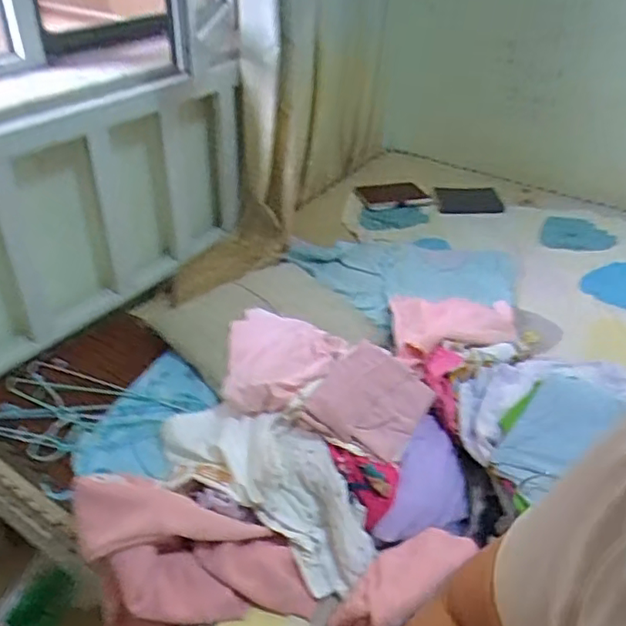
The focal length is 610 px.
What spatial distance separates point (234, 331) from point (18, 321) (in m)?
0.445

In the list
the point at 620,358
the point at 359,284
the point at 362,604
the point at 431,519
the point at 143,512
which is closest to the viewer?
the point at 362,604

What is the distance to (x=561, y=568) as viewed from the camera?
10.06 inches

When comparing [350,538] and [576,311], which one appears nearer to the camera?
[350,538]

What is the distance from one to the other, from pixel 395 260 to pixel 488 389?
0.745m

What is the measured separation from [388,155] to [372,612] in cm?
185.4

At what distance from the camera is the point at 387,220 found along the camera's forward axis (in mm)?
1950

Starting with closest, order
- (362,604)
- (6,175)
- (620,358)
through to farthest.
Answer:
1. (362,604)
2. (6,175)
3. (620,358)

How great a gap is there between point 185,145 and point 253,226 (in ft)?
0.865

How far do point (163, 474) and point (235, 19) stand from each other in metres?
1.050

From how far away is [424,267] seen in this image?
1725 millimetres

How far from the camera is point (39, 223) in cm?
122.9

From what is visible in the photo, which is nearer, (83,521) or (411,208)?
(83,521)

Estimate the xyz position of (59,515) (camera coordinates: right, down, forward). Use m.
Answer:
(-0.421, 0.336, 1.019)

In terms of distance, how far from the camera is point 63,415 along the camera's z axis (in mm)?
1179

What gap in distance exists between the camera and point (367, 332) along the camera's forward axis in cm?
146.3

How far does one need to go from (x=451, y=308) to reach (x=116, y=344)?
0.813m

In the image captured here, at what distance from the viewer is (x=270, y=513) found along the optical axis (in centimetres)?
96.6

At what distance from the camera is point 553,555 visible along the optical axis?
0.266 meters

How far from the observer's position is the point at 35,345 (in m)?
1.306

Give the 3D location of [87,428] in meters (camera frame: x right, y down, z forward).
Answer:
(-0.425, 0.217, 1.155)

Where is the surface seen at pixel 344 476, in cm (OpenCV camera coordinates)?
(4.8, 25.1, 94.5)

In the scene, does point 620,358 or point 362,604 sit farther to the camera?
point 620,358
